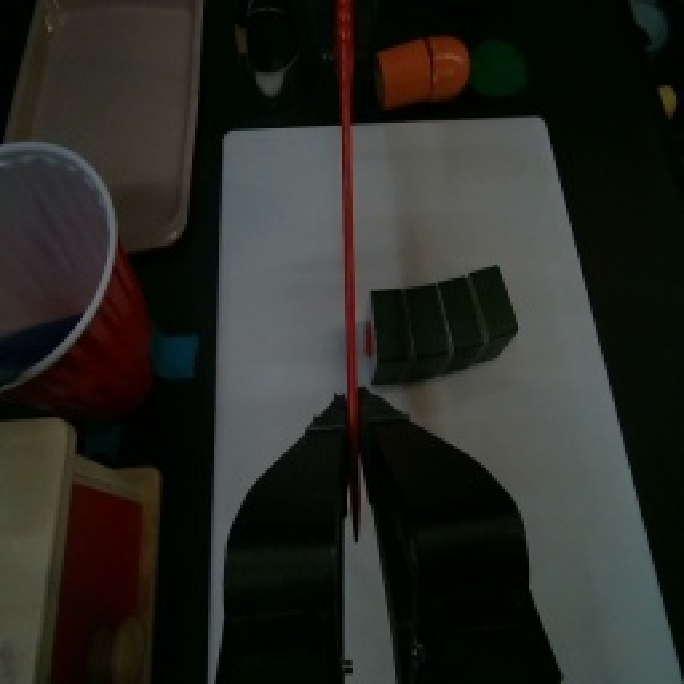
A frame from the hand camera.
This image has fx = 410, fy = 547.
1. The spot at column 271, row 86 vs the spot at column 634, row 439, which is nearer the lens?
the spot at column 634, row 439
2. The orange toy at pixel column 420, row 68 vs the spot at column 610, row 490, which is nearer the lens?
the spot at column 610, row 490
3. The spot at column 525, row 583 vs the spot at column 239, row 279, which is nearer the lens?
the spot at column 525, row 583
